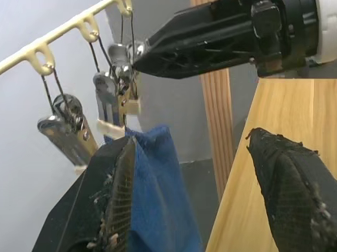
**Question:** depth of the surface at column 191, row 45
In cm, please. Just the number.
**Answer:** 15.8

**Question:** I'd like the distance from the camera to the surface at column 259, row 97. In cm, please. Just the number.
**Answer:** 51.7

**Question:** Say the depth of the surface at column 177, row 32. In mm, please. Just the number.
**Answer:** 169

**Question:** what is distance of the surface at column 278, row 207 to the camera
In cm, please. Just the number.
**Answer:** 8.0

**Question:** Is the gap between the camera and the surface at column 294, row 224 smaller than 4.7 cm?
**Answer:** no

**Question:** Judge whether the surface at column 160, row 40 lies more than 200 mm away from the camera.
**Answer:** no

